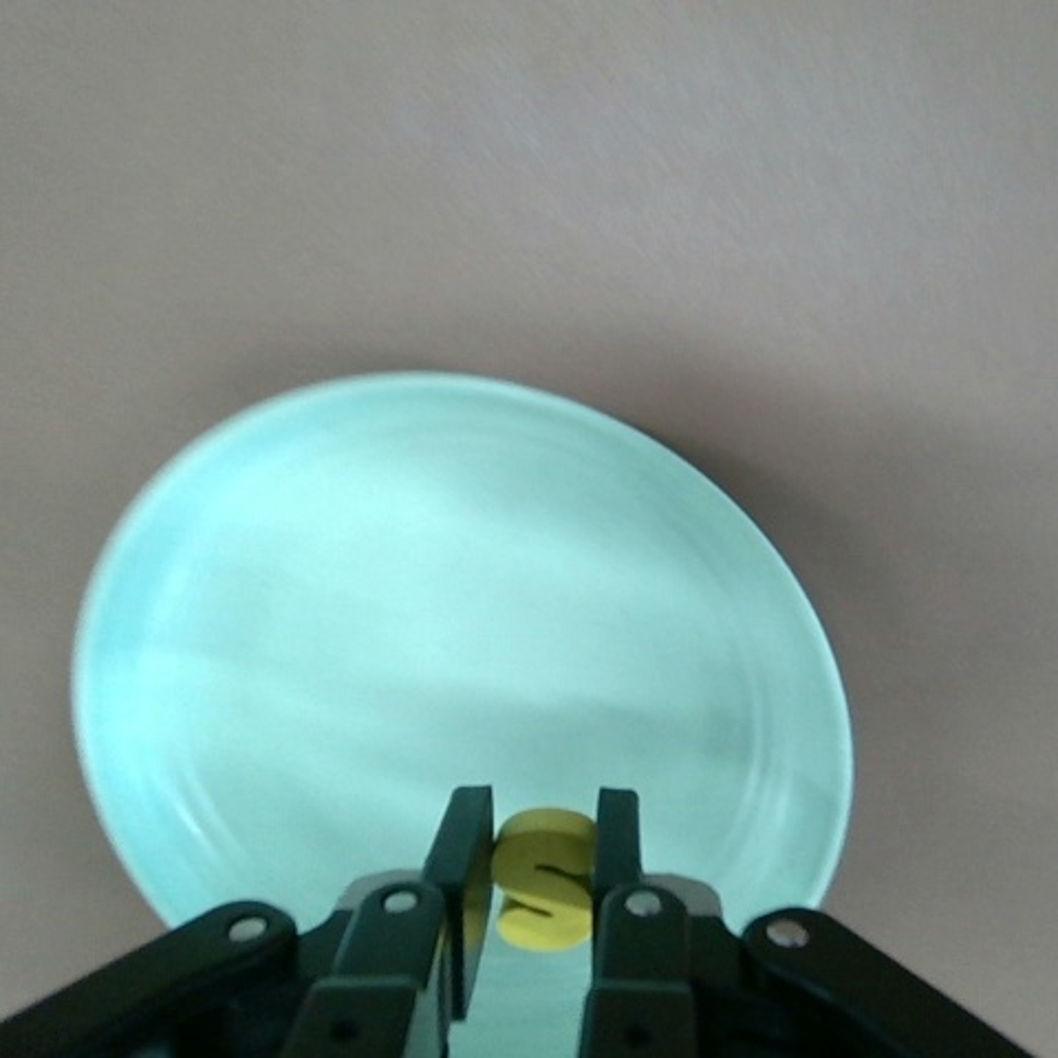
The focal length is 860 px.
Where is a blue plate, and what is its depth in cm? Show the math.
Position in the image: (402, 589)
Edges: (75, 652), (829, 648)
Size in pixels = √((829 - 75)² + (652 - 648)²) = 754 px
Real size ≈ 18.8 cm
Depth = focal length · real size / size in pixels = 860 · 18.8 / 754 = 21.4 cm
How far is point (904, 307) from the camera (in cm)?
19.8
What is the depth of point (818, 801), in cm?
21.5
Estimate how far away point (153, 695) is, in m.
0.230
